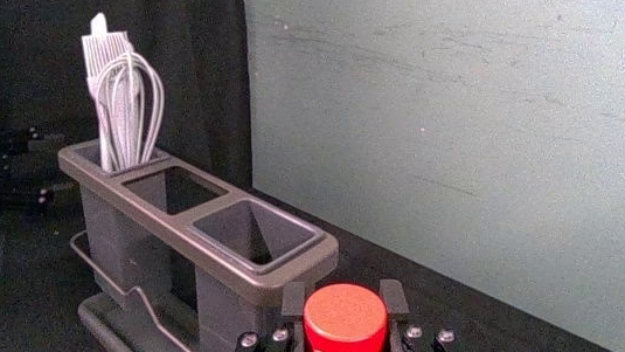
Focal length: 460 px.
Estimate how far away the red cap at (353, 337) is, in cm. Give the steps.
True span ≈ 2.5 cm
Opposite edges: (304, 337), (387, 337)
Span in pixels = 387 - 304 = 83 px
Depth = focal length × true span / span in pixels = 460 × 2.5 / 83 = 13.9 cm
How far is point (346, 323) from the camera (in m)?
0.136
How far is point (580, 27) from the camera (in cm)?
60.5
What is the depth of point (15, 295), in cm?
43.1
